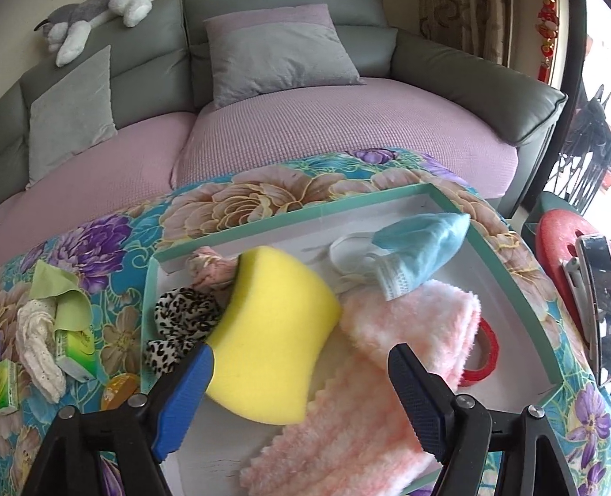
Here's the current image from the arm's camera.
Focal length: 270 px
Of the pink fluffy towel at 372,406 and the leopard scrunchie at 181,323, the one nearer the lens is the pink fluffy towel.
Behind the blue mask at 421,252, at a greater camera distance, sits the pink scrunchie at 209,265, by 3.6 cm.
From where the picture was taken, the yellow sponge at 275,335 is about 14.6 cm away.
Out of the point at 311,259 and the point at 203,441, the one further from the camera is the point at 311,259.
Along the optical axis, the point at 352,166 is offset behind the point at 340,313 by 17.8 cm.
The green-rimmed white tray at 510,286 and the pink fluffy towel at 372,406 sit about 14.8 cm from each other.
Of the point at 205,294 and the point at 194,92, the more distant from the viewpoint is the point at 194,92.
